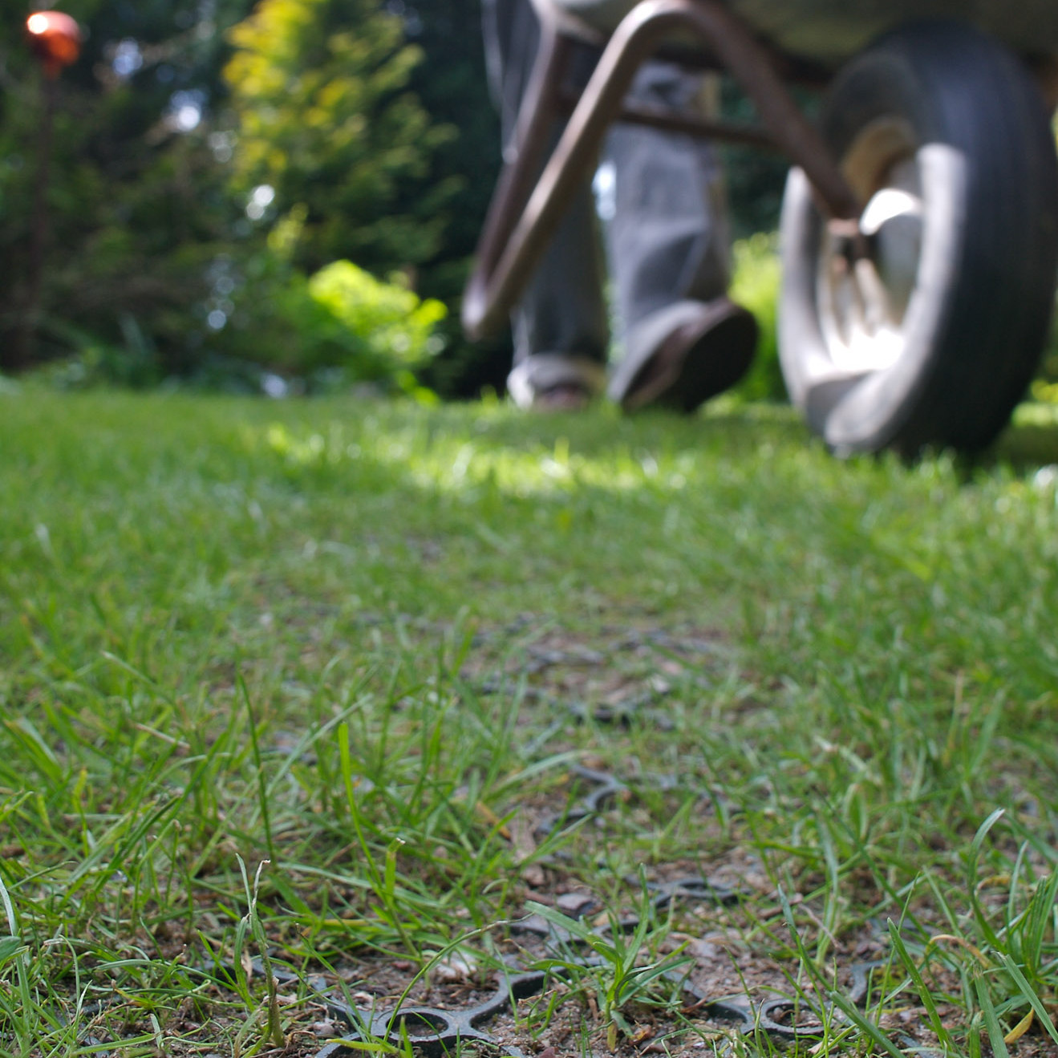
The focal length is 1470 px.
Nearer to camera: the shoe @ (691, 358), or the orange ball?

The shoe

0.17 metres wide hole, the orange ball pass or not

Yes

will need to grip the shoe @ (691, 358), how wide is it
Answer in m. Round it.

0.1 metres

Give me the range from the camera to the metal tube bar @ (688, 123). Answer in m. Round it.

1.5 metres

